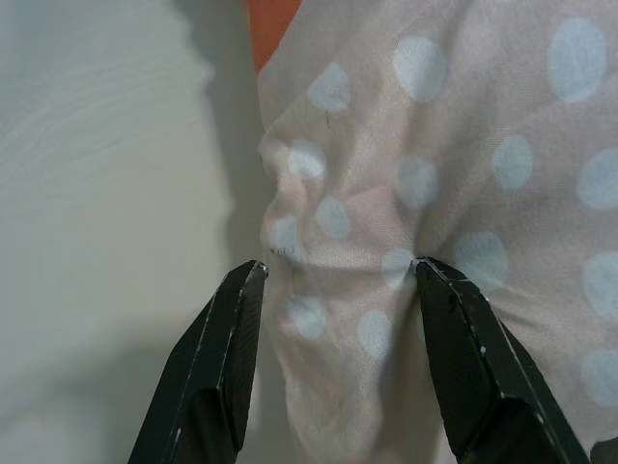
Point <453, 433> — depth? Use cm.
8.0
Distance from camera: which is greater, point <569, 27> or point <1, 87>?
point <1, 87>
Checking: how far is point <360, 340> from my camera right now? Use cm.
10.4
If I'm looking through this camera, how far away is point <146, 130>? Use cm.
25.4
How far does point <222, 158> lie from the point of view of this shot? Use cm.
23.3
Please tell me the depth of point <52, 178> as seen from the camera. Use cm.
24.4
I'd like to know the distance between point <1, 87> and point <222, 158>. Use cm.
20.1
